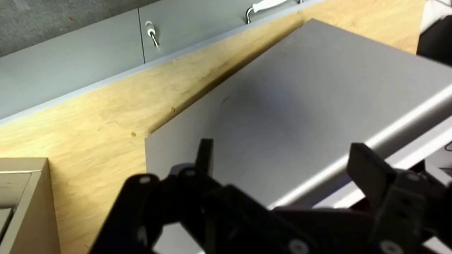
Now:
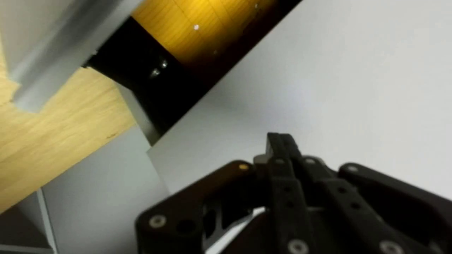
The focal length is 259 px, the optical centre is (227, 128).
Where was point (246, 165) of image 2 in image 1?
on the gripper
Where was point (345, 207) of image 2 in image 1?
on the gripper
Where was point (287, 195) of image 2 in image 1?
on the gripper
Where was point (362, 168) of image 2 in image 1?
on the gripper
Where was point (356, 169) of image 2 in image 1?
on the gripper
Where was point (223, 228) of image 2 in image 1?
on the gripper
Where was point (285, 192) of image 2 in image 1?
on the gripper
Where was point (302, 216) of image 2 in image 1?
on the gripper
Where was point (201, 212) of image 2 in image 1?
on the gripper
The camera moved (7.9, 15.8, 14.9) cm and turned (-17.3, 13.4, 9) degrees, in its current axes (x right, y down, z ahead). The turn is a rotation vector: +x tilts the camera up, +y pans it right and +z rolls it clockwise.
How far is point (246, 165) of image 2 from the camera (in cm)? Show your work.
Same point in image 1: it moves with the camera, so can't triangulate
Estimated depth ≈ 12.6 cm
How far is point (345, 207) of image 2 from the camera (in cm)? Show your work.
Same point in image 1: it moves with the camera, so can't triangulate
Estimated depth ≈ 8.9 cm
